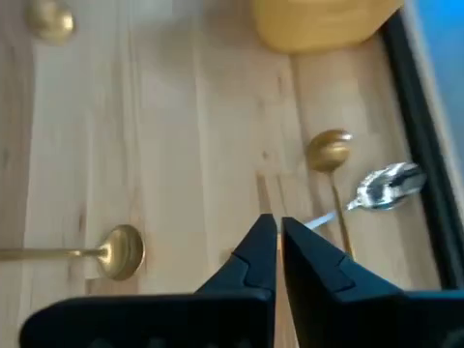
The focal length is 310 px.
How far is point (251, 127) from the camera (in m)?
0.273
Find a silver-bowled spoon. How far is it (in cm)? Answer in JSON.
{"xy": [390, 184], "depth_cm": 25.6}
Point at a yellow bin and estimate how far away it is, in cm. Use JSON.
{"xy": [302, 25], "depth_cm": 25.2}
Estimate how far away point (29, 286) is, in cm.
22.4
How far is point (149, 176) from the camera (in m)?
0.253
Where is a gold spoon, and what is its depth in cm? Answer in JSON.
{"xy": [119, 252], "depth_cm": 22.5}
